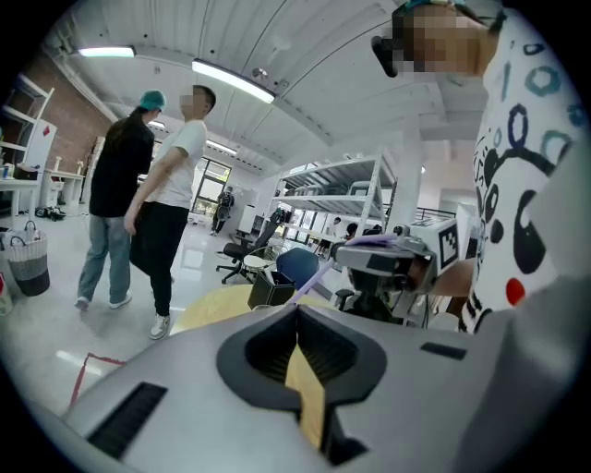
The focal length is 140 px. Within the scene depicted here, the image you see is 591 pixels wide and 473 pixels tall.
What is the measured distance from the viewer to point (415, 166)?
1195 millimetres

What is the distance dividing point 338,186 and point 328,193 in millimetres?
174

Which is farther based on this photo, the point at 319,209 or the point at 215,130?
the point at 215,130

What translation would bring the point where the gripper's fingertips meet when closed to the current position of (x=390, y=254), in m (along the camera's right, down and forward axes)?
(0.112, -0.029, 0.048)

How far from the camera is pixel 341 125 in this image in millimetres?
2026

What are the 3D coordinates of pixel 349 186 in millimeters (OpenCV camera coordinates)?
(627, -586, 1531)

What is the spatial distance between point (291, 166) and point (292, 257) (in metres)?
3.260

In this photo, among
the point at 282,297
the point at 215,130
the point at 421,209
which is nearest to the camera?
the point at 282,297

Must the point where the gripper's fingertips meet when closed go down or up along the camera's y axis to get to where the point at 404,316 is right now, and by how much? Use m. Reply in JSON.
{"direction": "down", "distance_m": 0.079}

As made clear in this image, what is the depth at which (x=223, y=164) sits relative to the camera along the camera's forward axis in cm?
456.9

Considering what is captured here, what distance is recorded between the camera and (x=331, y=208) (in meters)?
2.084

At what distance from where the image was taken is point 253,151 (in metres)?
3.589

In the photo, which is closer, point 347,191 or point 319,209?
point 347,191

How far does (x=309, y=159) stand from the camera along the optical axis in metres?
3.111

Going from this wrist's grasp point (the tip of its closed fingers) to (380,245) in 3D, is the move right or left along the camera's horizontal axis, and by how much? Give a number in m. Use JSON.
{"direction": "right", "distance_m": 0.127}

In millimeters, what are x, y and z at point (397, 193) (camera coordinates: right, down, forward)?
(1138, -476, 1332)

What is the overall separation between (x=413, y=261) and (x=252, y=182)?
5.687 m

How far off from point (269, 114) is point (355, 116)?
1.624m

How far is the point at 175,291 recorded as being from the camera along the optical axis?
1270 millimetres

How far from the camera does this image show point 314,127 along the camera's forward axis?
2.211 m

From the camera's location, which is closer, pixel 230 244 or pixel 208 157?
pixel 230 244

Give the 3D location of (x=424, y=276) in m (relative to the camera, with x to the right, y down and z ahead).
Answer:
(0.177, 0.057, 0.149)

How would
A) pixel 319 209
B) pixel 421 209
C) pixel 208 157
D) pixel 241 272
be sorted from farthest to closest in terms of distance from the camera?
pixel 421 209, pixel 208 157, pixel 319 209, pixel 241 272

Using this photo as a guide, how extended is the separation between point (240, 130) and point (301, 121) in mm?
1938

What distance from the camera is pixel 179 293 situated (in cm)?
127.2

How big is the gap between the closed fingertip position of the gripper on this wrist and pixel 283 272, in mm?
1364

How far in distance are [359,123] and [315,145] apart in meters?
1.235
